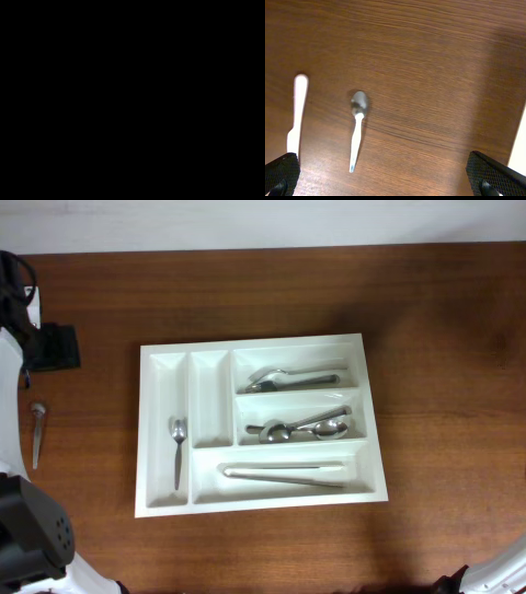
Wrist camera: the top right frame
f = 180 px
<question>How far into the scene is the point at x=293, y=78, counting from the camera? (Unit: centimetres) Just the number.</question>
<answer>29.3</answer>
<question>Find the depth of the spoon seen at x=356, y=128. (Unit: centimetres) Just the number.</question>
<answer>28.7</answer>
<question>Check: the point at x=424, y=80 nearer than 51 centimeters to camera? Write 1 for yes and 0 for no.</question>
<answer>1</answer>
